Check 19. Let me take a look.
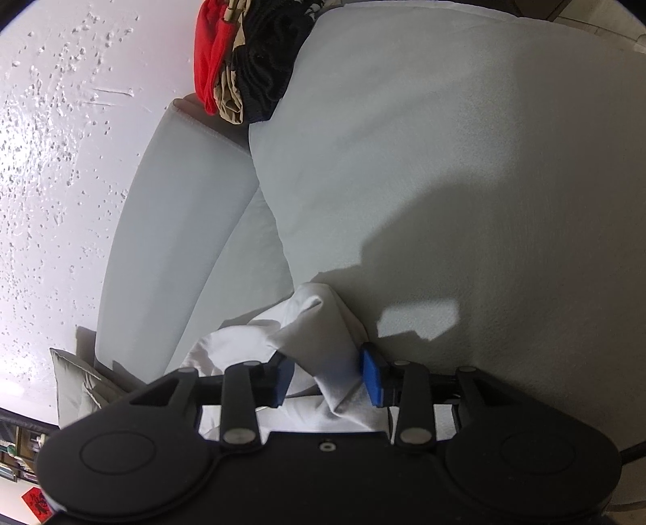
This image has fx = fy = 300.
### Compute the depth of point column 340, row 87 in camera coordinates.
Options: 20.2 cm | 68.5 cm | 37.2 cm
20.2 cm

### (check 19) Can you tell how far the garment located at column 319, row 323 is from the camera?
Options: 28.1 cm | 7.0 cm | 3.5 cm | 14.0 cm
14.0 cm

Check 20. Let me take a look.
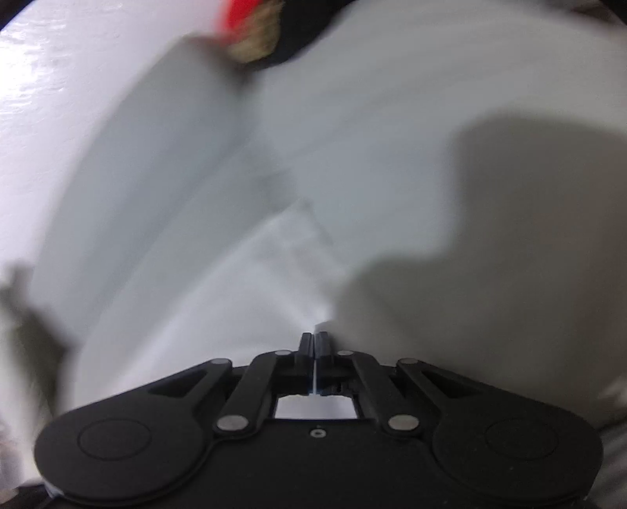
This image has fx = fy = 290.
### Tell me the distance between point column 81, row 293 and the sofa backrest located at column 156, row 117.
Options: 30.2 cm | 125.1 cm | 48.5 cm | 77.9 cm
48.5 cm

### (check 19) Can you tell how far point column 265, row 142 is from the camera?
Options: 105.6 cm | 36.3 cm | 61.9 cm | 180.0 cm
36.3 cm

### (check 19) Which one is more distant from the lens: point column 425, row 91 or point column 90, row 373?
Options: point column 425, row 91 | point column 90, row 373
point column 90, row 373

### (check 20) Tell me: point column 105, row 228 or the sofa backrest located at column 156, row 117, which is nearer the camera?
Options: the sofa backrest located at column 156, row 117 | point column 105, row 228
the sofa backrest located at column 156, row 117

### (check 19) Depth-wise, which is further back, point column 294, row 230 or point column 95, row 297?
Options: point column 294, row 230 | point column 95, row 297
point column 95, row 297

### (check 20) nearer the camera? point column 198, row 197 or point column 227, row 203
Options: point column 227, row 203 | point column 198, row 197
point column 227, row 203

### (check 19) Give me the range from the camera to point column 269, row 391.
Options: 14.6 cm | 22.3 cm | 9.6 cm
9.6 cm

